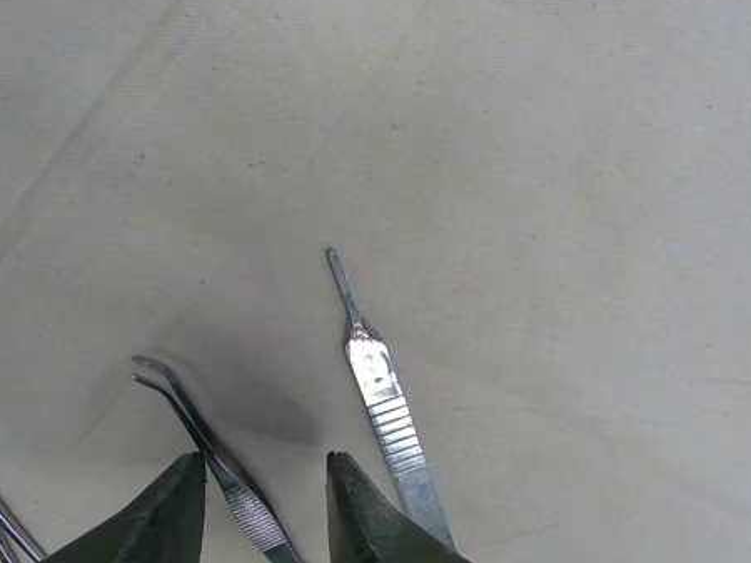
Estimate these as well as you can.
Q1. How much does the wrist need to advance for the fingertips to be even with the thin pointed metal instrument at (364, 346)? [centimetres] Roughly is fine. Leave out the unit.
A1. 2

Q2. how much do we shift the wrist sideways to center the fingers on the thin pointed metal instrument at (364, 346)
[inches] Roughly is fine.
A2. right: 1

